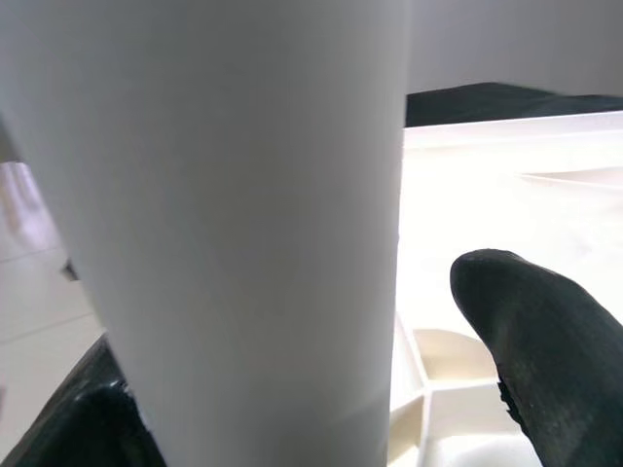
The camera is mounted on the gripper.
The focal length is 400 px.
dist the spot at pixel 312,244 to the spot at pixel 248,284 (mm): 10
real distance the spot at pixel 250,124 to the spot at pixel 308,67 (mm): 9
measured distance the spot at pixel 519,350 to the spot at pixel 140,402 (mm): 68
